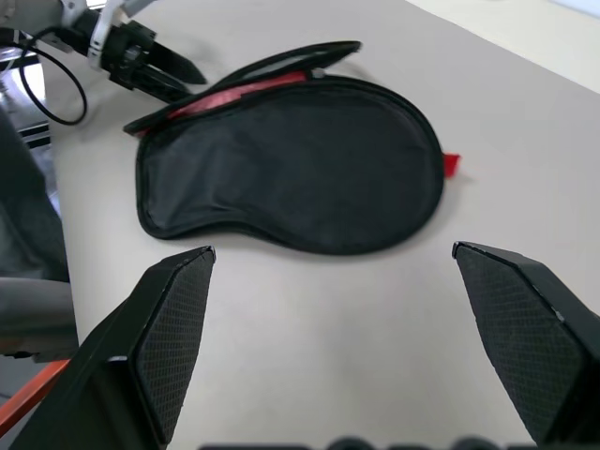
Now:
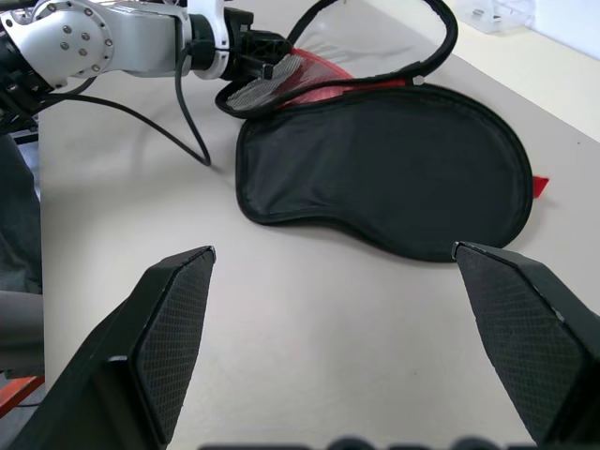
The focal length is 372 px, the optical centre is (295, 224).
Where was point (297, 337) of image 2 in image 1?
[313, 279]
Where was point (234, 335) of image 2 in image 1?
[253, 282]
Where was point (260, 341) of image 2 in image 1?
[277, 286]
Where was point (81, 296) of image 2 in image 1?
[105, 260]
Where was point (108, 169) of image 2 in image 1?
[119, 146]
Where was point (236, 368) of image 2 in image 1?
[257, 311]
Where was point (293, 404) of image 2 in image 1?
[314, 338]
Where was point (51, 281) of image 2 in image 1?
[76, 249]
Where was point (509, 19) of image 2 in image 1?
out of view
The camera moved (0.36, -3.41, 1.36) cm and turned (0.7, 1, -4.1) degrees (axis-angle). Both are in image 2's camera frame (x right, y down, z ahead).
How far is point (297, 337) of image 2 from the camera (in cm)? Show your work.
In image 1: (313, 279)
Lens distortion: small
With the camera's turn undone = (313, 279) rotated by (-0.7, -1, 4.1) degrees = (302, 285)
Disparity in y = 285 − 337 = -52 px
Pixels from centre = 285 − 224 = 61 px
Depth = (focal length × move down − pixels from centre × move ahead) / disparity = (372 × (-3.41) − 61 × 1.36) / (-52) = (-1268.52 − 82.96) / (-52) = -1351.48 / (-52) = 26.0 cm
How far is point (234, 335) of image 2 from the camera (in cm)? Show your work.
In image 1: (253, 282)
Lens distortion: small
With the camera's turn undone = (253, 282) rotated by (-0.7, -1, 4.1) degrees = (242, 283)
Disparity in y = 283 − 335 = -52 px
Pixels from centre = 283 − 224 = 59 px
Depth = (focal length × move down − pixels from centre × move ahead) / disparity = (372 × (-3.41) − 59 × 1.36) / (-52) = (-1268.52 − 80.24) / (-52) = -1348.76 / (-52) = 25.9 cm
